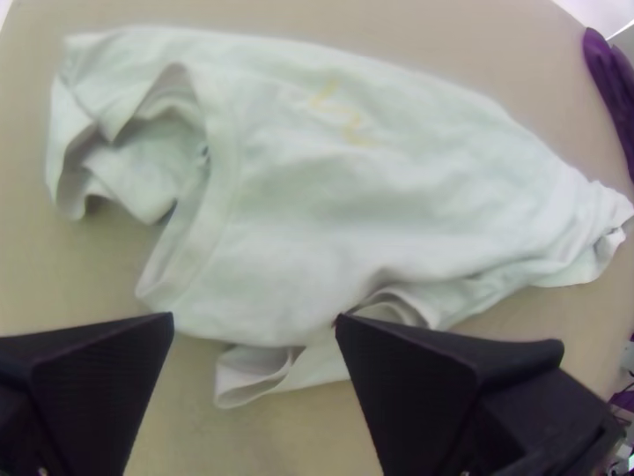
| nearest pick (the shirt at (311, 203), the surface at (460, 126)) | The shirt at (311, 203) |
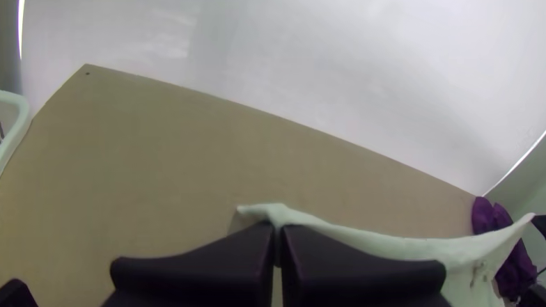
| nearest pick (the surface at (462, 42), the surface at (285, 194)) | The surface at (285, 194) |
